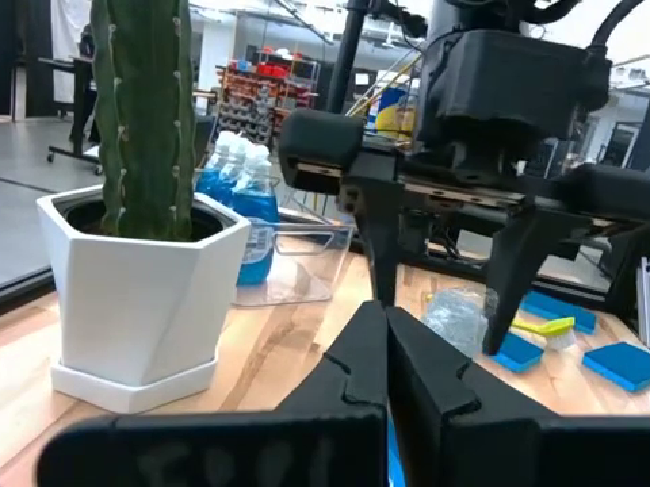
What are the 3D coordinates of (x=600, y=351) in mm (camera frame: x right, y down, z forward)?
(376, 147, 572)

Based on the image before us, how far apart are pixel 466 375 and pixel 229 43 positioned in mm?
4473

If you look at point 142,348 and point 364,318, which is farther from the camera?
point 142,348

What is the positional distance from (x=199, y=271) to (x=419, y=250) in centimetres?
52.1

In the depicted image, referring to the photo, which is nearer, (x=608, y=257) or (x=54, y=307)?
(x=54, y=307)

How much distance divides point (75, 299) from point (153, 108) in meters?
0.142

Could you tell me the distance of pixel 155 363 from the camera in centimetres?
32.5

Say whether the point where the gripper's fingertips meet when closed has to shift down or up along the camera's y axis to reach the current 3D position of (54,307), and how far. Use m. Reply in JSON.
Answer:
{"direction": "down", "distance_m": 0.048}

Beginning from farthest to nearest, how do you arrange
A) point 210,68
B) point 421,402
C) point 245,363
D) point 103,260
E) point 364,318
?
1. point 210,68
2. point 245,363
3. point 103,260
4. point 364,318
5. point 421,402

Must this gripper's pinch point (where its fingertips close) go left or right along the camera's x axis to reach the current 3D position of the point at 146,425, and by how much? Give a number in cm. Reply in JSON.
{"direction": "left", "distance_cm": 3.1}

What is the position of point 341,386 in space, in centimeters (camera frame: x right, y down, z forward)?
(0.3, 2.2, 6.6)

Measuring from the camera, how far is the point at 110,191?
0.321 metres

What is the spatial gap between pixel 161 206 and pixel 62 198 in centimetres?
9.5

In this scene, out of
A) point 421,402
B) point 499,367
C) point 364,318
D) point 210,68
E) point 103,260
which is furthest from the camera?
point 210,68

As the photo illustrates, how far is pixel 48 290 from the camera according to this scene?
51.6 centimetres

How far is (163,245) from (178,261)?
0.051ft

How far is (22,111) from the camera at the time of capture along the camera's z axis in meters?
4.460

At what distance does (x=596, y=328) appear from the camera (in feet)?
2.169

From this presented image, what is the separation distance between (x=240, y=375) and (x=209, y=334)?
2.01 inches

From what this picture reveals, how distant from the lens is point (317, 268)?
0.530m

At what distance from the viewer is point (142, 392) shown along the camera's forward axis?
325mm

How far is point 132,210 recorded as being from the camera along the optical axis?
12.78 inches

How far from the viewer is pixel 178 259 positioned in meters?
0.303

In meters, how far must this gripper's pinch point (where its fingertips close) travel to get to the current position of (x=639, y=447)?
0.075

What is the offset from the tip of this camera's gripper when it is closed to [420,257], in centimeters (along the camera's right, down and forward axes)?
(15.4, 0.5, 66.5)

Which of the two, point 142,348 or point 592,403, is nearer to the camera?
point 142,348

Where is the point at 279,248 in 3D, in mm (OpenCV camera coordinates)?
(-54, 6, 530)
